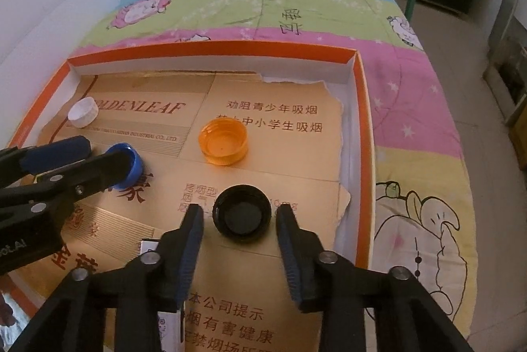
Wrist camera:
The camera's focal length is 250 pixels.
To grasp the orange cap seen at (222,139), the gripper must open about 3.0 cm.
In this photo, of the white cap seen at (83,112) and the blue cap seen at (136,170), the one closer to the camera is the blue cap.
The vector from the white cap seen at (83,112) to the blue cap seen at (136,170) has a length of 9.8 cm.
